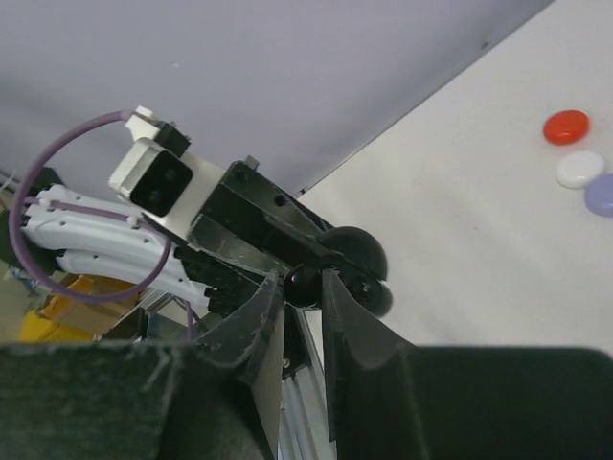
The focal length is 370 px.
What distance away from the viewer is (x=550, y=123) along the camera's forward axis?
1.569ft

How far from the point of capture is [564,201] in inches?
17.14

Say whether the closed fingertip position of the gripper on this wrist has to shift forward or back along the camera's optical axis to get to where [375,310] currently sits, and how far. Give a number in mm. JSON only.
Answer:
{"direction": "forward", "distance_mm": 45}

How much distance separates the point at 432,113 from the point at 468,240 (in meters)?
0.273

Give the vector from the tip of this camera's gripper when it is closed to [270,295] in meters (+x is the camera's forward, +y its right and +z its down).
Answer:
(-0.038, -0.010, 0.001)

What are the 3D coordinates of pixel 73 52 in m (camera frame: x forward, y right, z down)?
(0.563, -0.358, -0.275)

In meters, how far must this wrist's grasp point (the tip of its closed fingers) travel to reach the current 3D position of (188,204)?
0.149

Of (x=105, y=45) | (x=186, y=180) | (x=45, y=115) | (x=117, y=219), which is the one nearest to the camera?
(x=186, y=180)

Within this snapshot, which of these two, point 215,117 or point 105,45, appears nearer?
point 105,45

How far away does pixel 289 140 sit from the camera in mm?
757

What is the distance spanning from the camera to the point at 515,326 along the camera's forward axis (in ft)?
1.299

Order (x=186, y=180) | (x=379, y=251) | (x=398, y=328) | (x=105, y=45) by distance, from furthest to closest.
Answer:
(x=105, y=45), (x=398, y=328), (x=186, y=180), (x=379, y=251)

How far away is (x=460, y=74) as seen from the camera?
658 millimetres

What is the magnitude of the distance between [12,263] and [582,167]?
683mm

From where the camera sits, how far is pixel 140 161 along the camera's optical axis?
235 mm

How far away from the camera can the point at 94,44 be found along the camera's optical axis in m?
0.563

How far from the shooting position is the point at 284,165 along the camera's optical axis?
2.599 ft

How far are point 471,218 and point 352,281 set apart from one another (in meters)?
0.360

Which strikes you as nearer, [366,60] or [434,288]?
[434,288]

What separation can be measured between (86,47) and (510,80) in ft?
2.161

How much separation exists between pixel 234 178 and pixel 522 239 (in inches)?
14.23

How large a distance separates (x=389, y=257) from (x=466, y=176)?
16.1 centimetres

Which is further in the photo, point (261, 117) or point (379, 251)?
point (261, 117)

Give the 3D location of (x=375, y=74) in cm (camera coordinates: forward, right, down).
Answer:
(71.2, 13.0, -30.4)

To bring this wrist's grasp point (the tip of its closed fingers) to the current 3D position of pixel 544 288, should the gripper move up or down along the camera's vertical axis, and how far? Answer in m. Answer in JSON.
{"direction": "down", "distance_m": 0.043}

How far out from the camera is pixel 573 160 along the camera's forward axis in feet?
1.438

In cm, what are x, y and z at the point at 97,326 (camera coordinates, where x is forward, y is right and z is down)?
(89.8, -51.2, 22.8)
